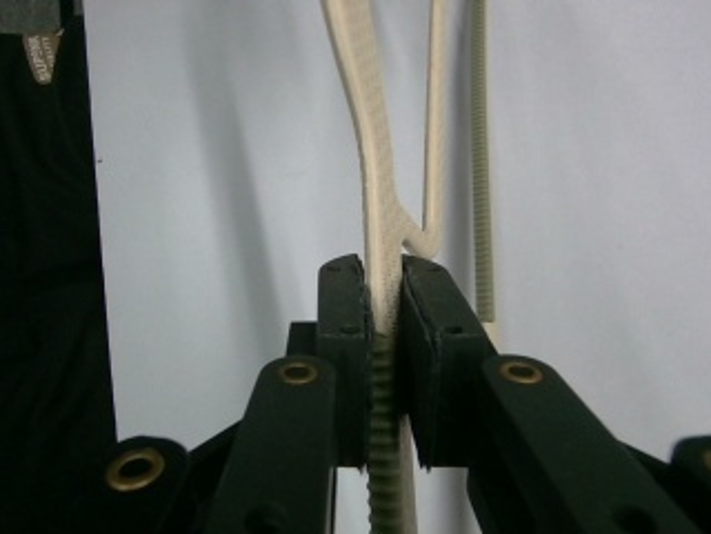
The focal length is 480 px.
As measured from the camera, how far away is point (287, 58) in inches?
7.77

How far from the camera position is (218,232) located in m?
0.17

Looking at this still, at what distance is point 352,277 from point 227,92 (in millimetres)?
123

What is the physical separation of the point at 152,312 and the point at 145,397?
1.04 inches

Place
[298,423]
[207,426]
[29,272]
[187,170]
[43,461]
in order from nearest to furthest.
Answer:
[298,423], [207,426], [187,170], [43,461], [29,272]

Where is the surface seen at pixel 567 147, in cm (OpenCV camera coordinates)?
(9.0, -5.1, 20.9)

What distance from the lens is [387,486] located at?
8.3 centimetres

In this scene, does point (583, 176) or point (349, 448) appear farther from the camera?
point (583, 176)

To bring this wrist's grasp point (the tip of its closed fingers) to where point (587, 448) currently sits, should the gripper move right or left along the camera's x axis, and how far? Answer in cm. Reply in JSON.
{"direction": "right", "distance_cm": 2.3}

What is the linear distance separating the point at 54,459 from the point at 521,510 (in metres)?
0.21

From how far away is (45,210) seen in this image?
0.802 ft

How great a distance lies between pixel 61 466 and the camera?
199 mm

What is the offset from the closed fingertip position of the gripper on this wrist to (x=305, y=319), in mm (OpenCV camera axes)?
(-21, 9, 48)

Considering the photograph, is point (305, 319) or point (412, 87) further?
point (412, 87)

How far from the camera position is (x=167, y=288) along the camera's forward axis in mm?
155

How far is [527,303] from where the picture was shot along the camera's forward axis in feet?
0.59

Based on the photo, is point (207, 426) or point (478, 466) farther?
point (207, 426)

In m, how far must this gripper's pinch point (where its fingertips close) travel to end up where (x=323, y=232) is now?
0.07

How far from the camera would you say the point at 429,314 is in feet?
0.27

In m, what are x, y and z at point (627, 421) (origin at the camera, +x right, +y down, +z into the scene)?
(0.095, 0.054, 0.171)

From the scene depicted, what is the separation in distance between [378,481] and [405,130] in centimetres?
14.7

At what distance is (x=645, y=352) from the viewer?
18.2cm

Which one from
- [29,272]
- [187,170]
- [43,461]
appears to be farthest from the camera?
[29,272]

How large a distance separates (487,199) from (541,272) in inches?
1.37

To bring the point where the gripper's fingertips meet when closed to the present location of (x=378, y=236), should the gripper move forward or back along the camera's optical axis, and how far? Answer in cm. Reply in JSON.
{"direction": "back", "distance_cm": 1.8}

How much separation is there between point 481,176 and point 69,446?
20.8 cm

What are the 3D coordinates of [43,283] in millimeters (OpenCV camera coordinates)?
(-157, 8, 235)
